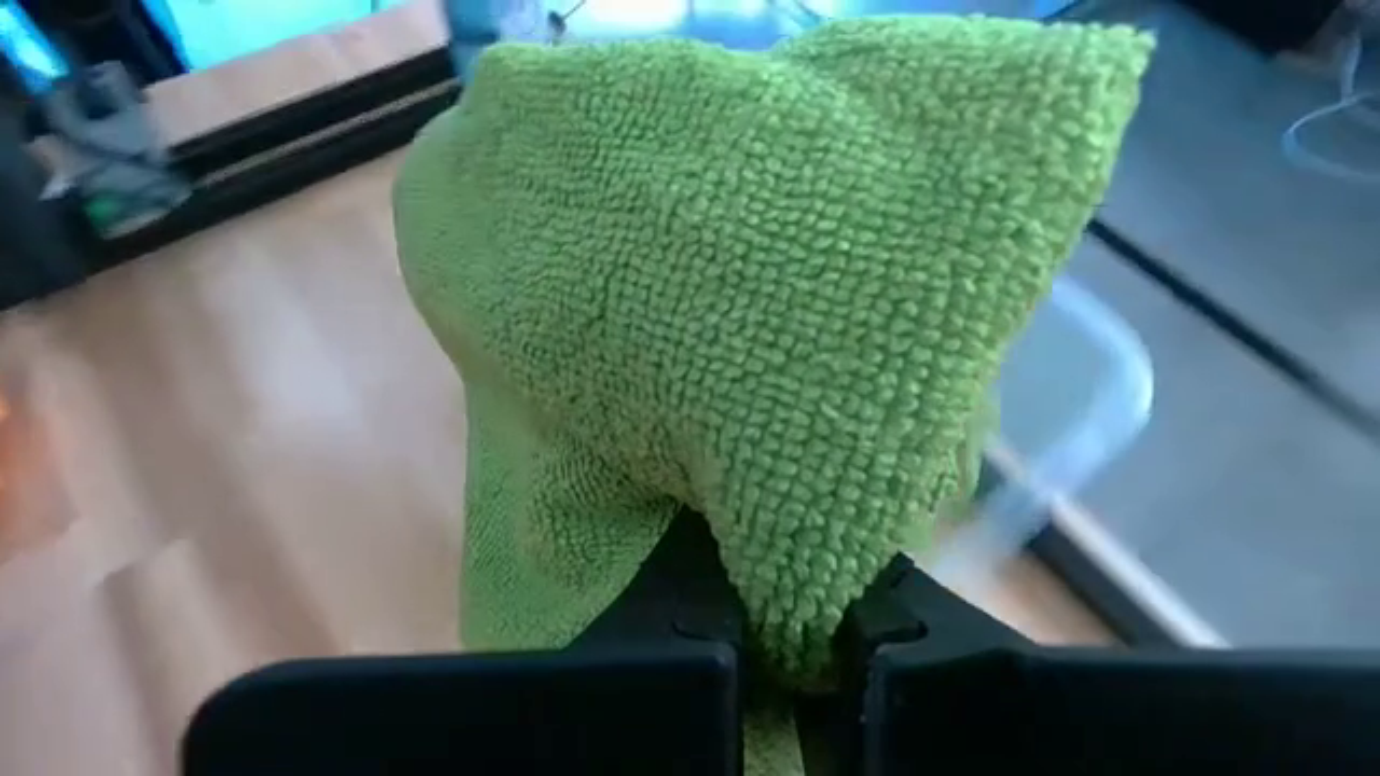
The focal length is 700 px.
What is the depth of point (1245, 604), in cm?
126.5
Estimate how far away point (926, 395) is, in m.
0.074
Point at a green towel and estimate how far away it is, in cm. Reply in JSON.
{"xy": [736, 244], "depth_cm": 8.2}
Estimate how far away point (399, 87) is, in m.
0.560
